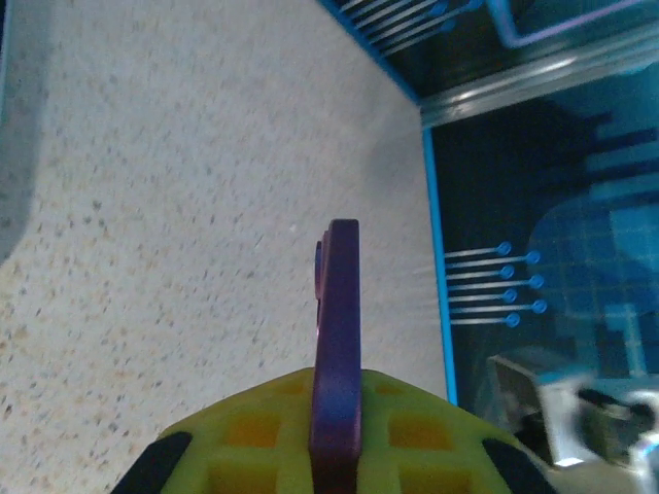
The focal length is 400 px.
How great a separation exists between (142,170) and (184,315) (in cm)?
8.4

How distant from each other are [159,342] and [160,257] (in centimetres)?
4.5

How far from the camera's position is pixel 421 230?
0.581 m

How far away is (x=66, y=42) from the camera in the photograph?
0.192 metres

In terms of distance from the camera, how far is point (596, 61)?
0.572 metres

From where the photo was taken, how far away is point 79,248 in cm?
18.5

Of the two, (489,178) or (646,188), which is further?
(489,178)

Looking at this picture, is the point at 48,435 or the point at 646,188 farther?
the point at 646,188

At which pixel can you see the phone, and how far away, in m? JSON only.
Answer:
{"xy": [339, 329], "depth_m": 0.075}

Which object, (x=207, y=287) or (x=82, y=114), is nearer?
(x=82, y=114)

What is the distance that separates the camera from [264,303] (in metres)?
0.284

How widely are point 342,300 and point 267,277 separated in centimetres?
21.5

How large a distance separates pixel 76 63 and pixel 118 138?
0.127 ft

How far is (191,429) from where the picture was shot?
0.211 ft

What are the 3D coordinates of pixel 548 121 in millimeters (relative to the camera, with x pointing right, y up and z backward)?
(339, 193, -616)

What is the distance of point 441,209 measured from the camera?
2.278 feet

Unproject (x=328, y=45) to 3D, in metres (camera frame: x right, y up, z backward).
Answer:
(-0.001, 0.211, -0.418)

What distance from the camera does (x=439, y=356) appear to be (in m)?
0.573
